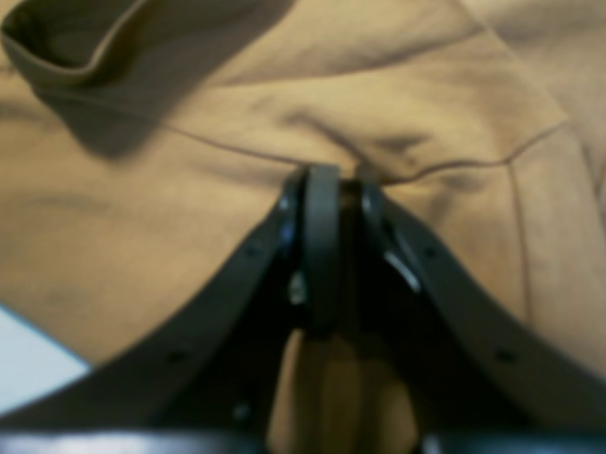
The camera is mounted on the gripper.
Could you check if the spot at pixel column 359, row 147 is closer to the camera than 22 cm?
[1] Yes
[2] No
1
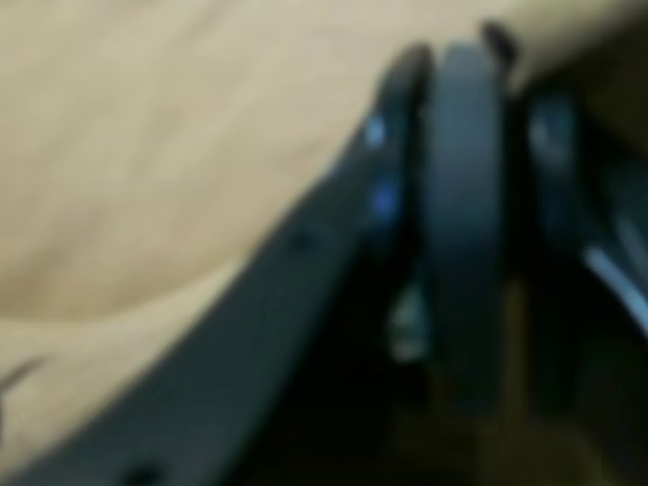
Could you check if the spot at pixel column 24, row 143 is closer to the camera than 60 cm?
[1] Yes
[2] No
1
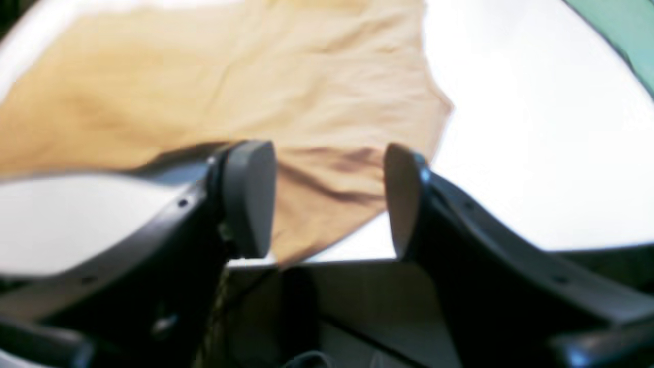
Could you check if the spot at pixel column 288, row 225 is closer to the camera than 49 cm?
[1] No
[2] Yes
2
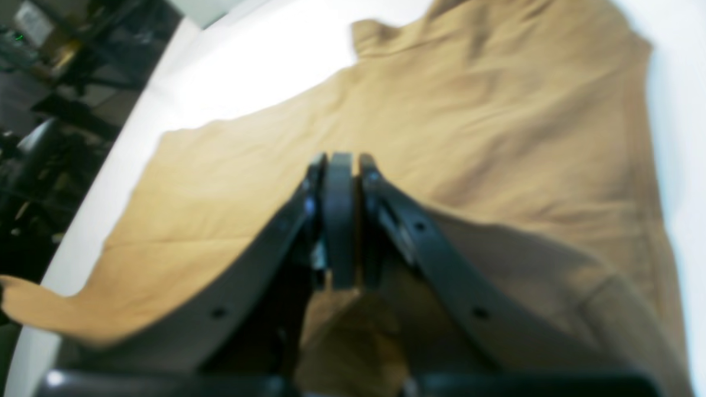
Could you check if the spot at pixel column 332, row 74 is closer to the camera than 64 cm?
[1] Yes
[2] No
1
